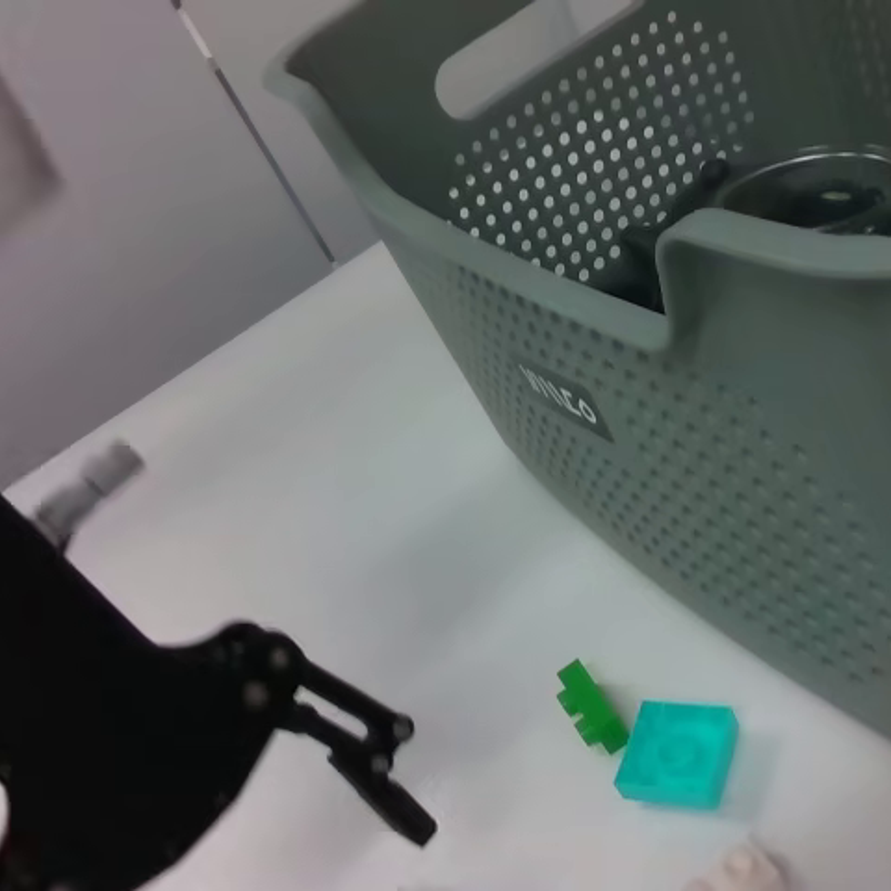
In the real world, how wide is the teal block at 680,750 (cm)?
3.3

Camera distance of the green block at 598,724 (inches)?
14.6

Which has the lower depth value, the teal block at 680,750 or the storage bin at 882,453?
storage bin

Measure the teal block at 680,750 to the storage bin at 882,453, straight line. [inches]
6.5

